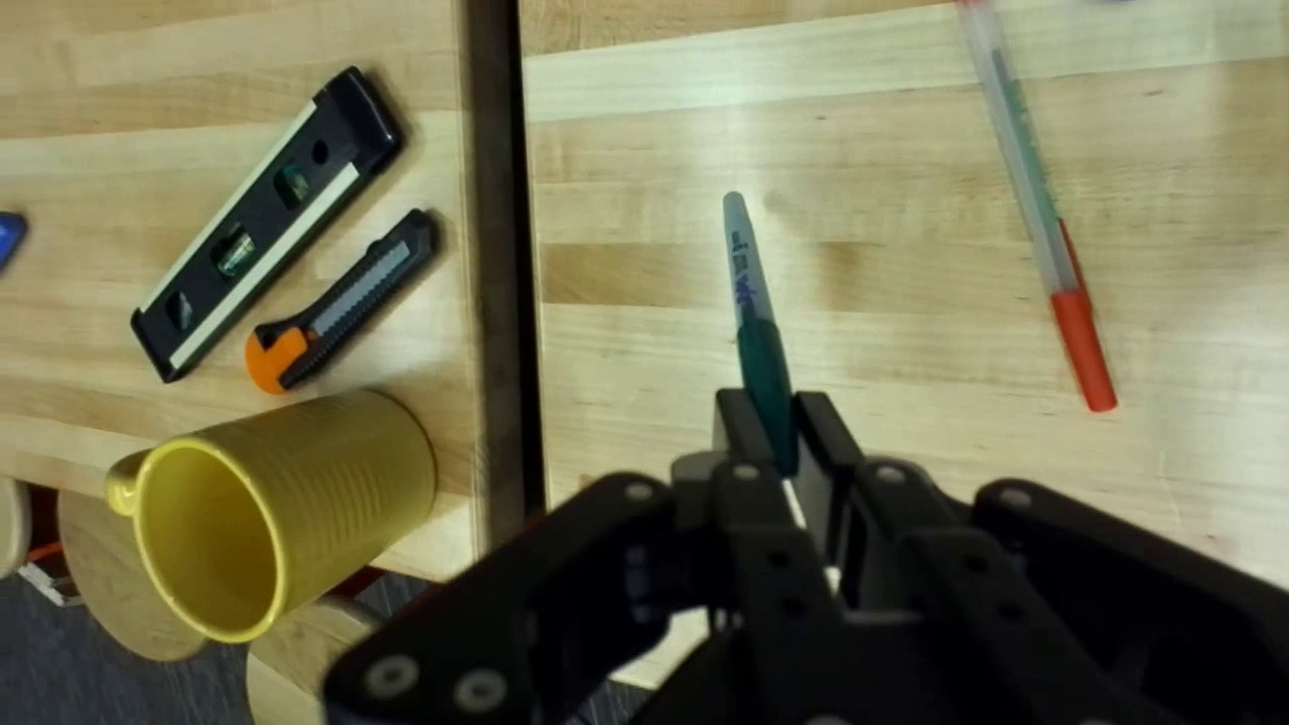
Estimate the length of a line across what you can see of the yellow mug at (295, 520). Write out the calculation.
True span ~ 8.0 cm
Opposite edges: (239, 420), (332, 586)
Apparent span = sqrt((332 - 239)**2 + (586 - 420)**2) = 190 px
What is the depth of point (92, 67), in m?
0.424
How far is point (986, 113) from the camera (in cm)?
25.2
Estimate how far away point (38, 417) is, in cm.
51.1
